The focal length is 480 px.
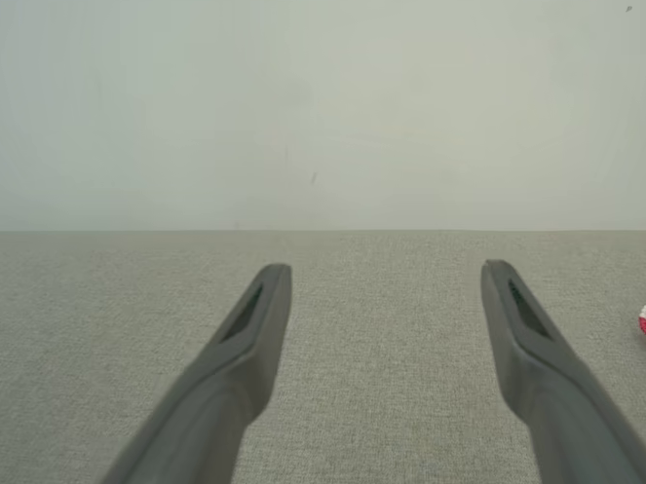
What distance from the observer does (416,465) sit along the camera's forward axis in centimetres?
21.6

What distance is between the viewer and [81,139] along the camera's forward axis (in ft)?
2.278

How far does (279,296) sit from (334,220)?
1.851 ft

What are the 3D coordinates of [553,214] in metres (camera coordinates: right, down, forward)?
(0.308, -0.039, 0.595)

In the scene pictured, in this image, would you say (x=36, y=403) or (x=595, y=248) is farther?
(x=595, y=248)

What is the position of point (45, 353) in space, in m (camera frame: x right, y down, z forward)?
(-0.175, 0.071, 0.327)

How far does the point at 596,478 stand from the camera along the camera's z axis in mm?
55

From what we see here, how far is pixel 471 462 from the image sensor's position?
0.699ft

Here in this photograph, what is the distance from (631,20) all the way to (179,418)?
621 millimetres

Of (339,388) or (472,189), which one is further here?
(472,189)

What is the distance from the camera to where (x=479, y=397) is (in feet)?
0.804

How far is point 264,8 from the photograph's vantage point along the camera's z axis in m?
0.574

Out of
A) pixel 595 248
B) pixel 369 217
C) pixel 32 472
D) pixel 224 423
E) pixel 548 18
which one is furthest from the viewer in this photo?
pixel 369 217

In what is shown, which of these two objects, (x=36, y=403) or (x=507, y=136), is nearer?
(x=36, y=403)

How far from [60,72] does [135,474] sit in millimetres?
712

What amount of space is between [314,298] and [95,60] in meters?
0.480

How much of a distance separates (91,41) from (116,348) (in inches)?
18.43

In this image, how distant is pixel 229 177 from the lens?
0.671 m

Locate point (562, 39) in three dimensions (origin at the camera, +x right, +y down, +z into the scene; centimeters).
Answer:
(27.4, -23.5, 51.3)

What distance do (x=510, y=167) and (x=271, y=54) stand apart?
32.5 centimetres

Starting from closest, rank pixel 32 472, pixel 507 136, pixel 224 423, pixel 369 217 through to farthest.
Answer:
pixel 224 423, pixel 32 472, pixel 507 136, pixel 369 217

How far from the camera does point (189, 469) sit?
0.218 ft

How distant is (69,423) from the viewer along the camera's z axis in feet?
0.891
